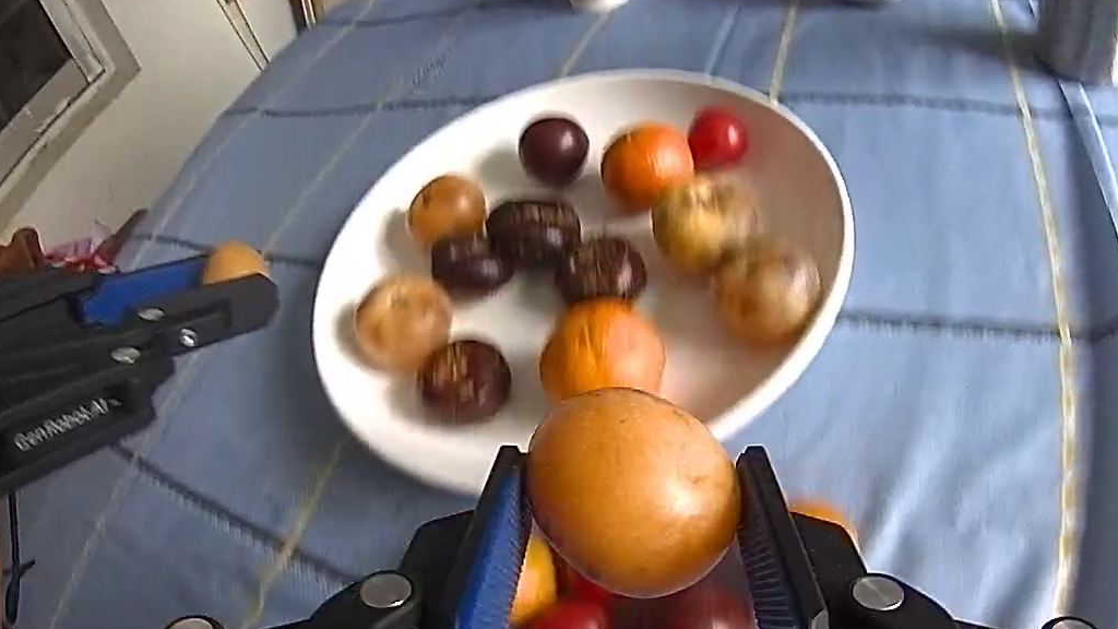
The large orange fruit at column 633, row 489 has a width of 0.037 meters.
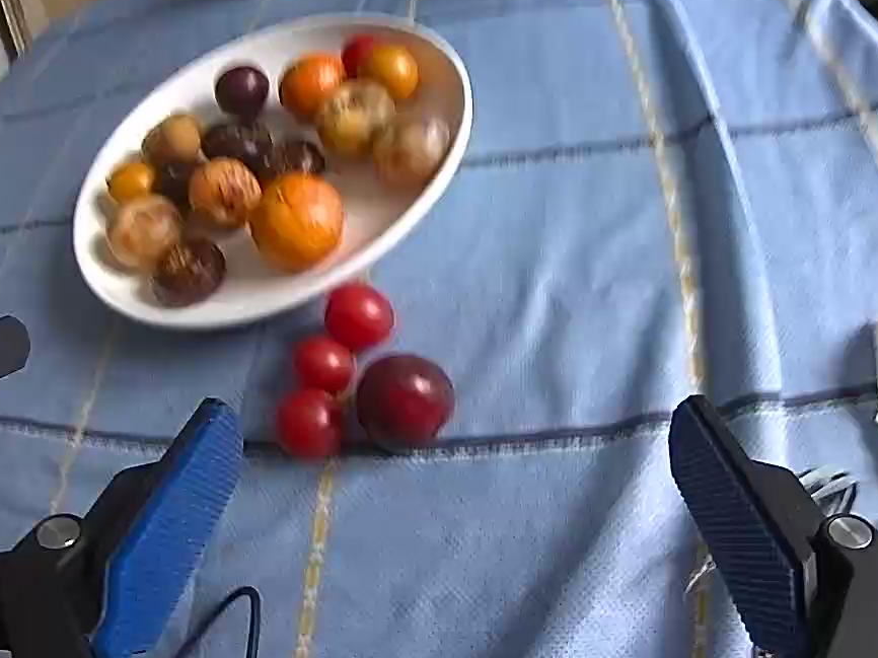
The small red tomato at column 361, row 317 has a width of 0.030 meters.
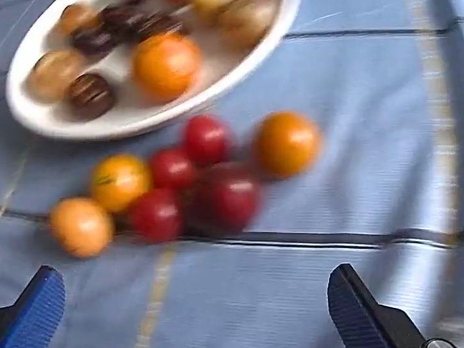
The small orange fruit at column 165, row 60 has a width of 0.047 meters.
